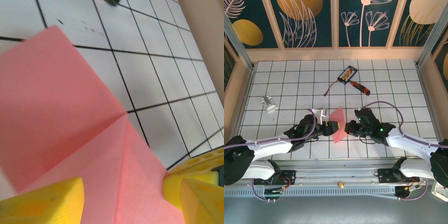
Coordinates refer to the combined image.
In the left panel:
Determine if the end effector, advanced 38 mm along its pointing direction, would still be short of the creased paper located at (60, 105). yes
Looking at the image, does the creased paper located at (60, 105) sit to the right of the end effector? no
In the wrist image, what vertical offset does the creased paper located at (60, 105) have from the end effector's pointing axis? Go 7 mm up.
